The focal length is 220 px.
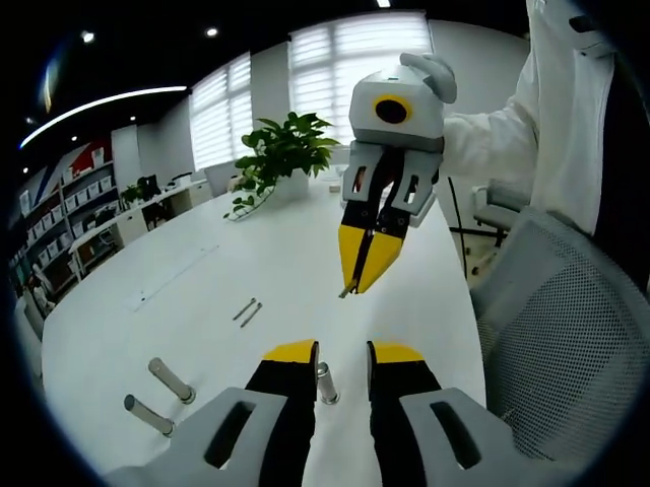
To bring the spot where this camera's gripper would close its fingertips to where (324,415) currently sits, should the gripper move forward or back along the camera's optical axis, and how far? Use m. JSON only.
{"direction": "forward", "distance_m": 0.041}

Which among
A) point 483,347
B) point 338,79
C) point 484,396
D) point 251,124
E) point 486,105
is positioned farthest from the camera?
point 251,124

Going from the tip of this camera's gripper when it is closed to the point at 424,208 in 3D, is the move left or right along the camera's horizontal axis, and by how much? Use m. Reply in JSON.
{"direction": "right", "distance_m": 0.061}

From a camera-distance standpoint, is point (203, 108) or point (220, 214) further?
point (203, 108)

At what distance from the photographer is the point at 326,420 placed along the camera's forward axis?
0.152 m

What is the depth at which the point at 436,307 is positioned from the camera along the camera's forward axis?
0.898 ft

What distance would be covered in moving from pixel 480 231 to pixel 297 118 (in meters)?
2.243

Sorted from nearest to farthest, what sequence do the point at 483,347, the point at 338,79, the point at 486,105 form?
1. the point at 483,347
2. the point at 486,105
3. the point at 338,79

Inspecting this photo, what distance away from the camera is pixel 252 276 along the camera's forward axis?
1.235 ft

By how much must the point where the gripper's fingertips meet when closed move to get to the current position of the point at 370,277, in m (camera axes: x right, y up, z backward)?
(0.019, 0.037, -0.034)

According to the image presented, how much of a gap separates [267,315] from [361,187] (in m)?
0.223

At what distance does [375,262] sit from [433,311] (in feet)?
0.580

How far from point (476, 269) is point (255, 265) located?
5.602 ft

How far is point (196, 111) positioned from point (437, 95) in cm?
450.8

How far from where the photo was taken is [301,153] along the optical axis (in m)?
0.735

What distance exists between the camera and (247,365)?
0.207m

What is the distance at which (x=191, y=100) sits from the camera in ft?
8.745

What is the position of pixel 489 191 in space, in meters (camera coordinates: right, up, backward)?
(1.409, 0.526, -1.597)

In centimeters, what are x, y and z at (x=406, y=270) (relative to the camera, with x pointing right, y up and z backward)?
(12.0, -4.0, -36.1)

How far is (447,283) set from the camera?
317 mm

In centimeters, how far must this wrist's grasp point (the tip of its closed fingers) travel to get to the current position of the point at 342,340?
13.7

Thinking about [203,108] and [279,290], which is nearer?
[279,290]

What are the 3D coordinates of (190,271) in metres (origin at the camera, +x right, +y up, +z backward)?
(-0.335, -0.054, -0.401)

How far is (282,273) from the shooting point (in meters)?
0.379

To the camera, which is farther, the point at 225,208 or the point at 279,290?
the point at 225,208

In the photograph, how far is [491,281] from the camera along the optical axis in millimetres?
259

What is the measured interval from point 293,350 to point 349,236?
9.3 cm
